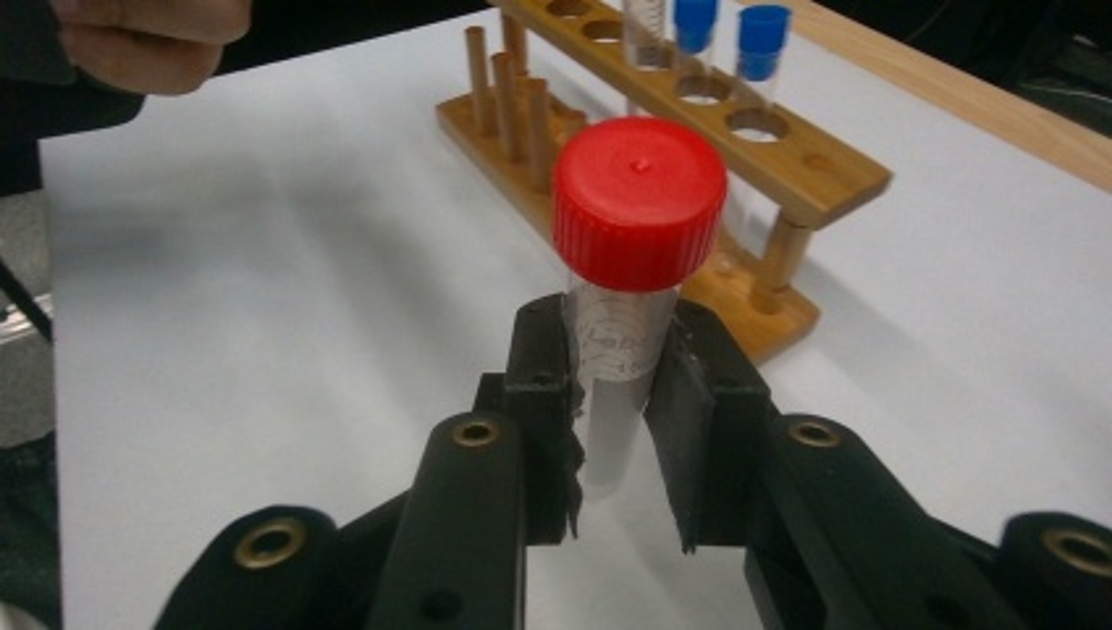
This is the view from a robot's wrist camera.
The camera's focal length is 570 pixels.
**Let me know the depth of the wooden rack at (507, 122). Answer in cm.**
about 28.9 centimeters

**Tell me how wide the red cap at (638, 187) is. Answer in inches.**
about 0.7 inches

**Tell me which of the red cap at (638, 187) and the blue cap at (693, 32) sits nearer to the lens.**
the red cap

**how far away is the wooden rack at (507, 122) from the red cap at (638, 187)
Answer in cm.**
about 24.6 centimeters

